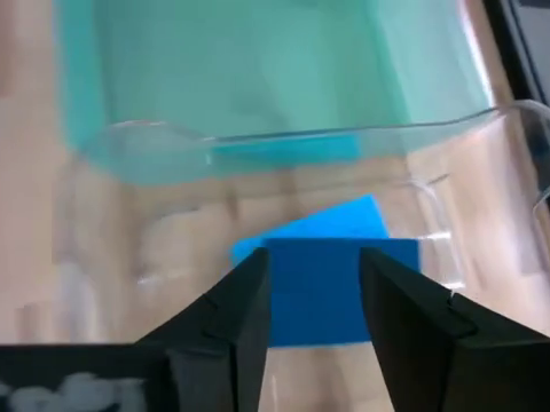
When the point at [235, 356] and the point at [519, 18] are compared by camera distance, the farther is the point at [519, 18].
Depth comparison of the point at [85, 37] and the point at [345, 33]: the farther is the point at [345, 33].
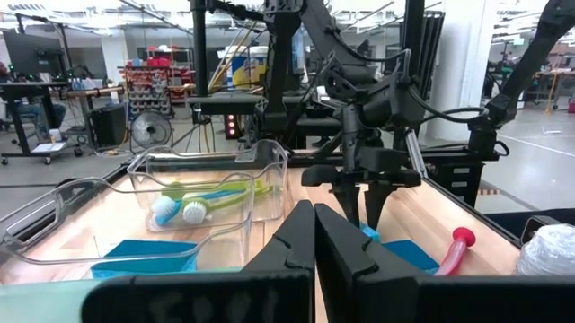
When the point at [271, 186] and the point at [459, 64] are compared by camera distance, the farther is the point at [459, 64].
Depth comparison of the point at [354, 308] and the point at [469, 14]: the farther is the point at [469, 14].
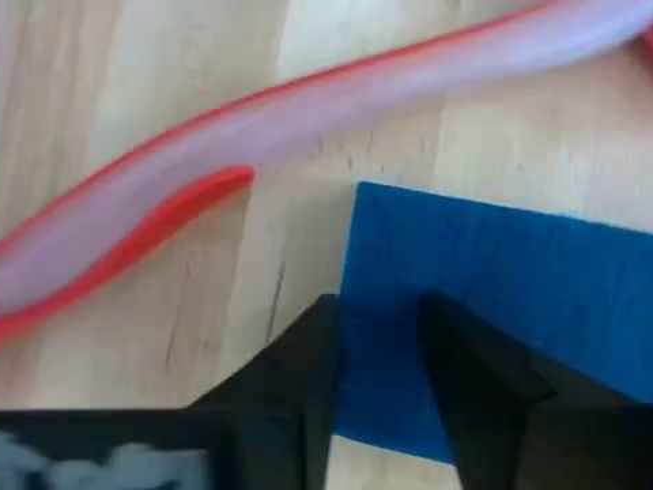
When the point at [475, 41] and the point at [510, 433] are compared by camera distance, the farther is the point at [475, 41].
